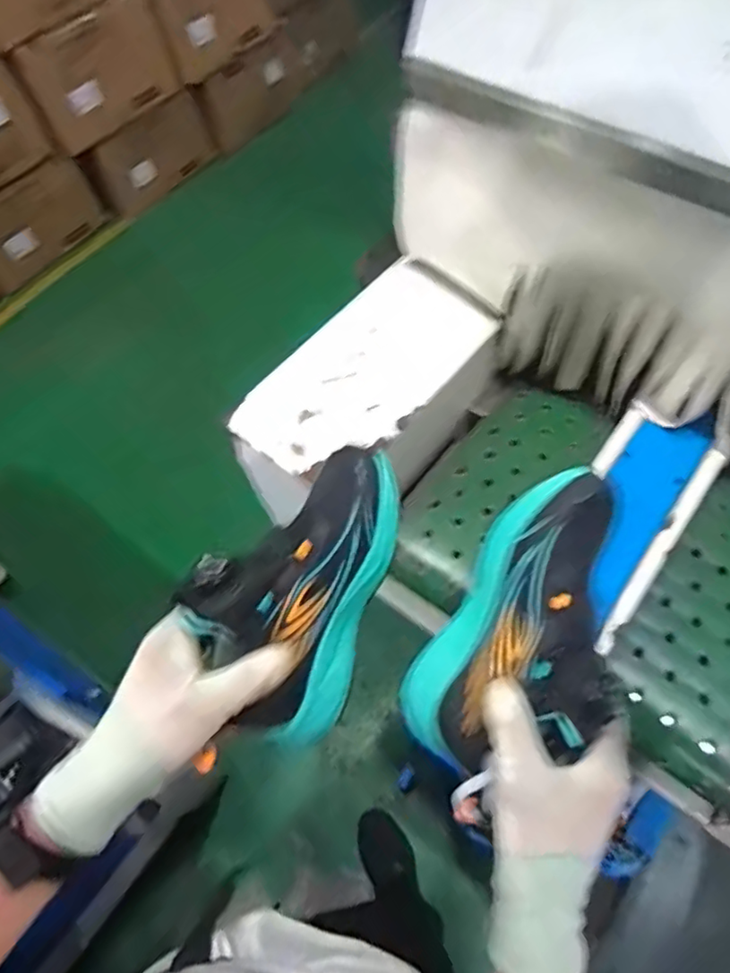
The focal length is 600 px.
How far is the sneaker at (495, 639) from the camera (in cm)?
41.7
